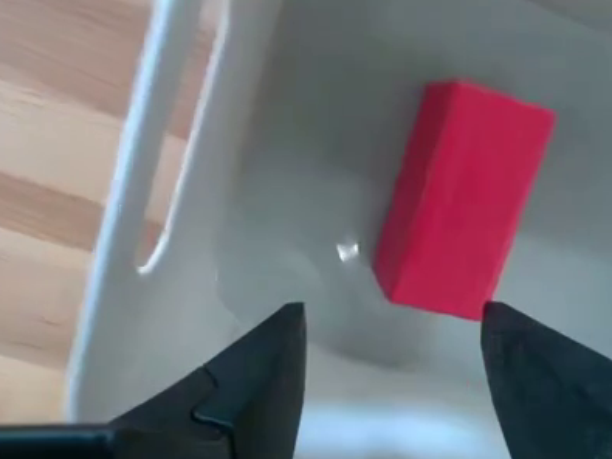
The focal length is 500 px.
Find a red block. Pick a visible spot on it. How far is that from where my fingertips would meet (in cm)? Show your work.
Where the fingertips would meet: at (400, 322), depth ~ 10.9 cm
Red block: at (474, 151), depth ~ 13.5 cm
Forward = object depth - fingertip depth = 13.5 - 10.9 = 2.6 cm
Right of the fingertips ~ 2.3 cm
Down from the fingertips ~ -4.2 cm
Straight-line distance = sqrt(forward**2 + right**2 + down**2) = sqrt(2.6**2 + 2.3**2 + (-4.2)**2) = 5.4 cm
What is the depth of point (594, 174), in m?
0.171
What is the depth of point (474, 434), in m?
0.195
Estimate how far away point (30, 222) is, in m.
0.160
